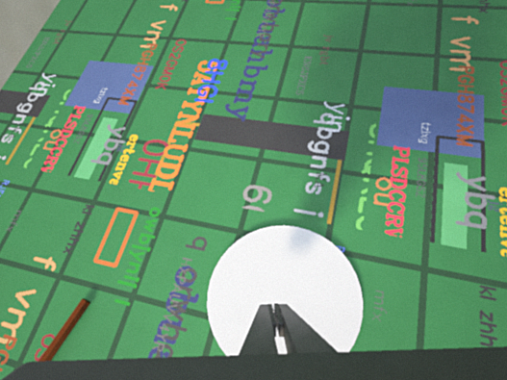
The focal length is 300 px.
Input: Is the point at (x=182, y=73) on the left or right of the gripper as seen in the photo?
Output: left
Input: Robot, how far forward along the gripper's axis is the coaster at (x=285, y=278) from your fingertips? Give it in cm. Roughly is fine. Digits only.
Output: 3
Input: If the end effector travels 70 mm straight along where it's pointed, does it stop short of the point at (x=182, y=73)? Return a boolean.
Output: True
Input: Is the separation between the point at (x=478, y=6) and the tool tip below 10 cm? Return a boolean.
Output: False
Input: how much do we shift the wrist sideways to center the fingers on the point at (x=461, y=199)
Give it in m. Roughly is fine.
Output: 0.12 right
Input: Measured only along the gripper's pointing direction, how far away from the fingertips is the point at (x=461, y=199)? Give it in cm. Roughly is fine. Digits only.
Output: 4
